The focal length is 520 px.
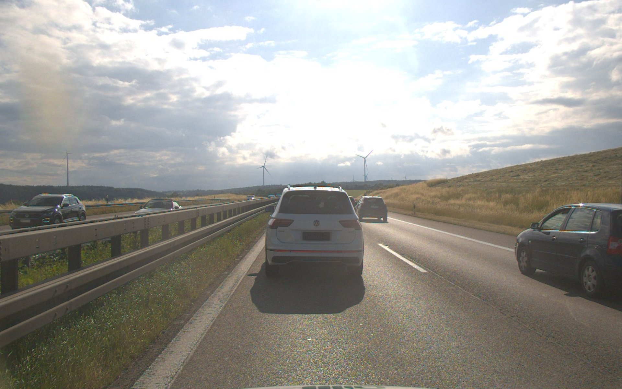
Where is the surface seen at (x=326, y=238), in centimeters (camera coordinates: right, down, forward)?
(18, 77, 894)

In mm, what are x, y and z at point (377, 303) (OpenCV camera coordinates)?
(889, 1531, 7509)

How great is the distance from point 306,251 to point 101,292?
4294mm

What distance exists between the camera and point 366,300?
7649 millimetres

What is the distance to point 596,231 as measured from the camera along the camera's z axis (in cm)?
838

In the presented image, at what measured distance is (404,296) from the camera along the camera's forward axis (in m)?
7.90

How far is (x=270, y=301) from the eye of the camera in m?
8.08

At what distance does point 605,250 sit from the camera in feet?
26.0

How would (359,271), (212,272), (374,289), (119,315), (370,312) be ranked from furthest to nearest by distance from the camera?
(212,272) → (359,271) → (374,289) → (370,312) → (119,315)

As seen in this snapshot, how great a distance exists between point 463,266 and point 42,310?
29.7ft

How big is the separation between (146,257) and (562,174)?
77.6m

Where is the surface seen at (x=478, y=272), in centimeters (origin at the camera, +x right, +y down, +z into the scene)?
(333, 158, 1068)

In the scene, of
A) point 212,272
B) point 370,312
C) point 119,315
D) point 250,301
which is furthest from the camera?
point 212,272

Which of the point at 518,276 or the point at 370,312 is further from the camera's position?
the point at 518,276

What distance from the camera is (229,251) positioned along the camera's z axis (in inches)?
496

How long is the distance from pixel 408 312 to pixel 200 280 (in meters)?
3.61

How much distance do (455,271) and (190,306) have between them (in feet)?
19.0

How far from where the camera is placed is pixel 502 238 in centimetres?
2004

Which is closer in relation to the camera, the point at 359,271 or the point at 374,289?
the point at 374,289

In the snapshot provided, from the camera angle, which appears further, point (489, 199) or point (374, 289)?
point (489, 199)

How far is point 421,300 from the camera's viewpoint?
24.9 feet

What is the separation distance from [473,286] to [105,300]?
596cm

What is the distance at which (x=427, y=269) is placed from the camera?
35.5 ft
